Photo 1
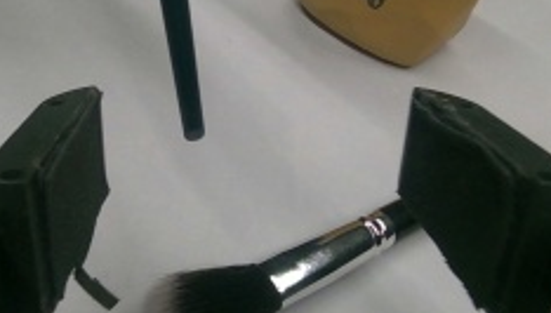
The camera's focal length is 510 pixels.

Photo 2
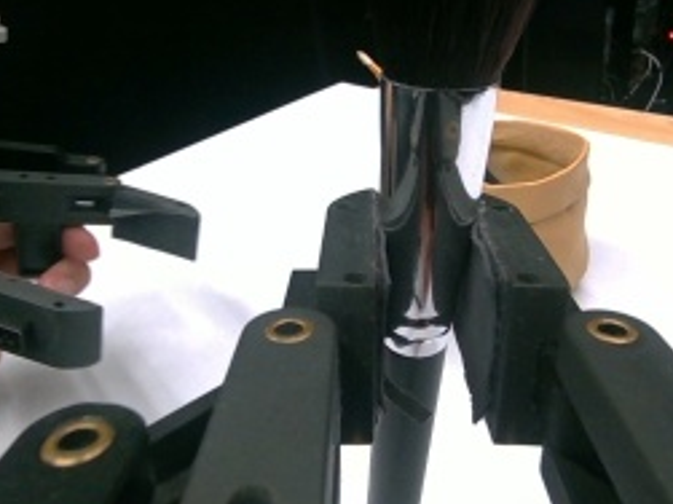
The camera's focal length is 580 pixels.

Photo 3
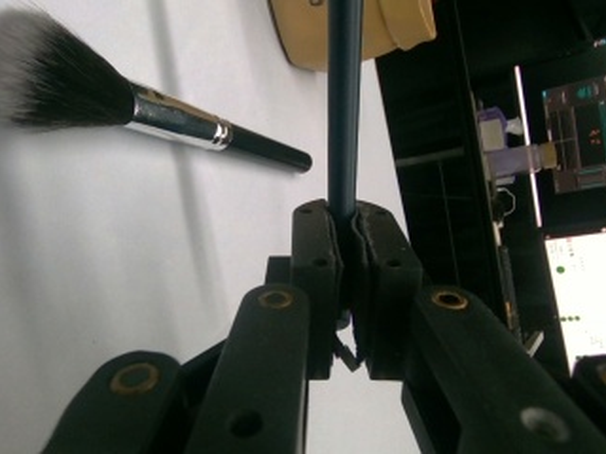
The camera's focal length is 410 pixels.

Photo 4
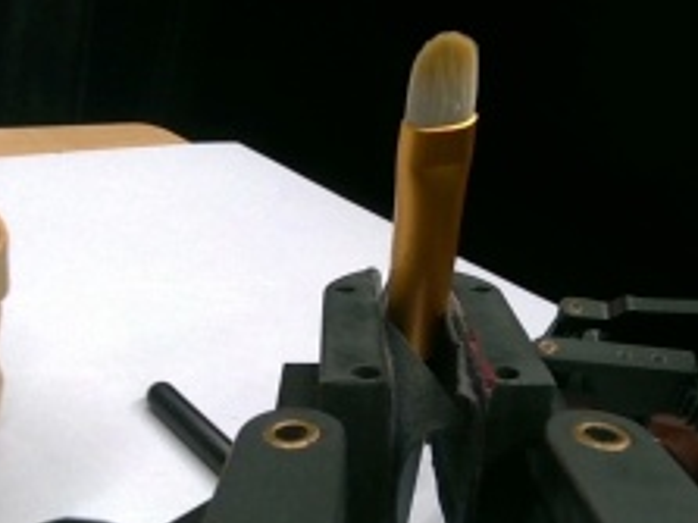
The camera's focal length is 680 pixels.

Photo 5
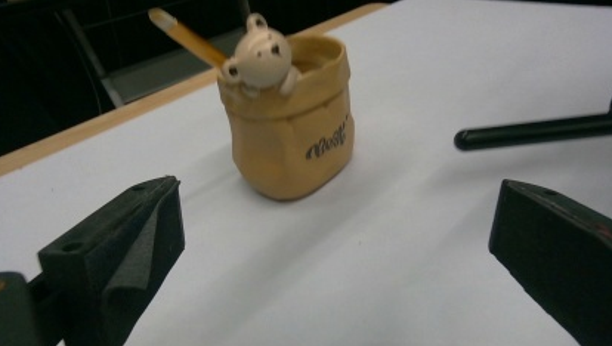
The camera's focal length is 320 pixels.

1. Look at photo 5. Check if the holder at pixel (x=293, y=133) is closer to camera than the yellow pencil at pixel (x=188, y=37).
No
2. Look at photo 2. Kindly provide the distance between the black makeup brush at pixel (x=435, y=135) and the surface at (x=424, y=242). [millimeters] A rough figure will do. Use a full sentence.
A string stretched from the black makeup brush at pixel (x=435, y=135) to the surface at (x=424, y=242) would measure 18 mm.
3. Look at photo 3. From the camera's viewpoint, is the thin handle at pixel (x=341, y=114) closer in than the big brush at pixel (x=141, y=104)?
Yes
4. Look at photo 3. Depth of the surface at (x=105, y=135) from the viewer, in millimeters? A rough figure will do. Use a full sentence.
Along the camera's viewing axis, the surface at (x=105, y=135) is 119 mm out.
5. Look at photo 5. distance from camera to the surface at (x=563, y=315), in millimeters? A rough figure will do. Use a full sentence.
Seen from the camera, the surface at (x=563, y=315) lies at a depth of 69 mm.
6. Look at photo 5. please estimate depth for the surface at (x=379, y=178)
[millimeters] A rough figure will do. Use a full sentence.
The distance between the lens and the surface at (x=379, y=178) is 213 mm.
